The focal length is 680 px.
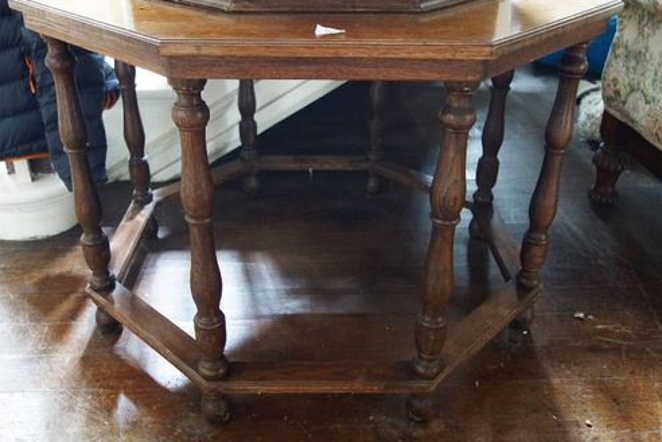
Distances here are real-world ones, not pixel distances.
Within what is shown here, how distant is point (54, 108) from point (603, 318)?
114 cm

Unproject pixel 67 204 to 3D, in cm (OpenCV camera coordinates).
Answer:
(-59, -4, 151)

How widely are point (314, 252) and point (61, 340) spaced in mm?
547

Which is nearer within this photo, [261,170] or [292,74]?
[292,74]

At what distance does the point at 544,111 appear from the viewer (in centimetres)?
225

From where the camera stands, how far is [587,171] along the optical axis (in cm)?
187

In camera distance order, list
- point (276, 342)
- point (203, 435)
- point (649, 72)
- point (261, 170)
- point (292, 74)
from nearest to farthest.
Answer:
point (292, 74), point (203, 435), point (276, 342), point (649, 72), point (261, 170)

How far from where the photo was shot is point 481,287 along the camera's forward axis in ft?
4.59

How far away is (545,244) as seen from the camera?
1.18 m

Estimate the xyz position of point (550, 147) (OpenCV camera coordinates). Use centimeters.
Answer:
(35, -12, 110)

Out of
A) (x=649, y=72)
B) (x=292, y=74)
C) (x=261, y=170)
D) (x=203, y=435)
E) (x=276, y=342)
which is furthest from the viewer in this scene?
(x=261, y=170)

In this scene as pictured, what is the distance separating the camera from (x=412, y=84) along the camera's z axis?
253cm

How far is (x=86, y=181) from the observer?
3.65 feet

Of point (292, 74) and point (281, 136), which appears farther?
point (281, 136)

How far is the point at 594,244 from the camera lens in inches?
60.7

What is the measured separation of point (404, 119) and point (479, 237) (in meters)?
0.75

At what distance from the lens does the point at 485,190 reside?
1.45 metres

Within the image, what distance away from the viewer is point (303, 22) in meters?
0.86

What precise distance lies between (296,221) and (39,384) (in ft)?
2.25

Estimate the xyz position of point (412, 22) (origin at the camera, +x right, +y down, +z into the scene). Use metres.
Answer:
(0.10, -0.25, 0.87)

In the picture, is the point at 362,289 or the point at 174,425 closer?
the point at 174,425

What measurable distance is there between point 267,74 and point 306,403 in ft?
1.83

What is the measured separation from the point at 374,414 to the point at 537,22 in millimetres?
633
